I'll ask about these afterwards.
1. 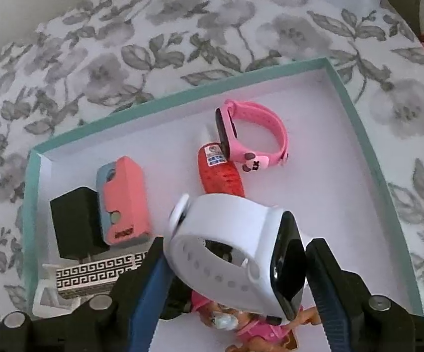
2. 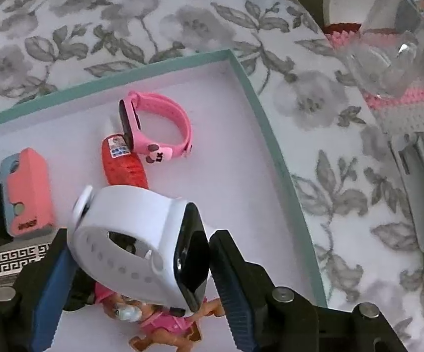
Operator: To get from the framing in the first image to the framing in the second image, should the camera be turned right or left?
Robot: right
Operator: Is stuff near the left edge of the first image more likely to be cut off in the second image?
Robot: yes
